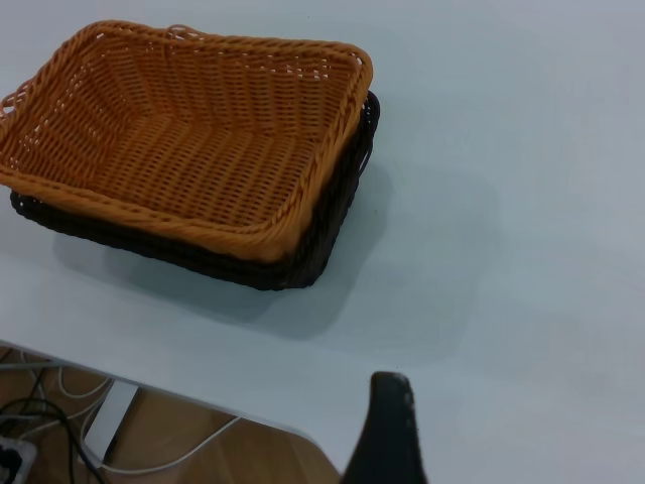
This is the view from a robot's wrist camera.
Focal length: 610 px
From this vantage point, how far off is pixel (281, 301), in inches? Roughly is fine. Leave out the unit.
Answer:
21
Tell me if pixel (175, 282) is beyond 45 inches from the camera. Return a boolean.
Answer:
false
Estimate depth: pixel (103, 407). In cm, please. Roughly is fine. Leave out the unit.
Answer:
136
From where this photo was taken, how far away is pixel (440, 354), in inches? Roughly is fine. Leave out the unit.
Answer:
19
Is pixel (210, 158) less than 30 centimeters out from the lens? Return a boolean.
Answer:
false
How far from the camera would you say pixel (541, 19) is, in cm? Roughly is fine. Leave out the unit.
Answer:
67
